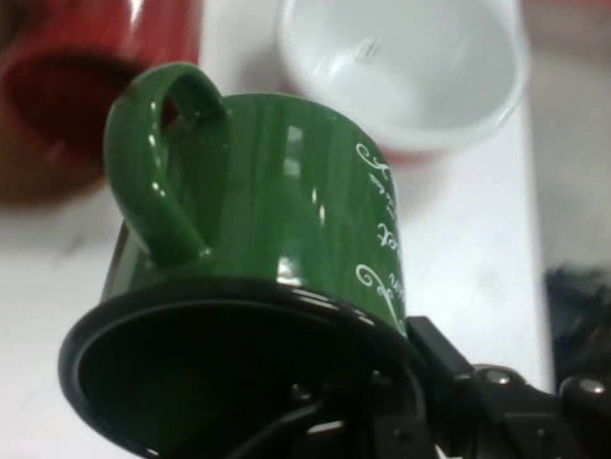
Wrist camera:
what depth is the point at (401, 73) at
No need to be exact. It's about 505 mm away.
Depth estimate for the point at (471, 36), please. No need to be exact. Close to 481 mm.
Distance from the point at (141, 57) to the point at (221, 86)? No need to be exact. About 154 mm.
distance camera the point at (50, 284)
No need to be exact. It's 400 mm away.
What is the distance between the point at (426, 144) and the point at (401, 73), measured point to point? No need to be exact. Best guess: 99 mm.
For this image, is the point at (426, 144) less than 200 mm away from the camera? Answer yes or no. no
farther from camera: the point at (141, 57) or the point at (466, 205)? The point at (466, 205) is the farther one.
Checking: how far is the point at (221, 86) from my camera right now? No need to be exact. Approximately 476 mm.
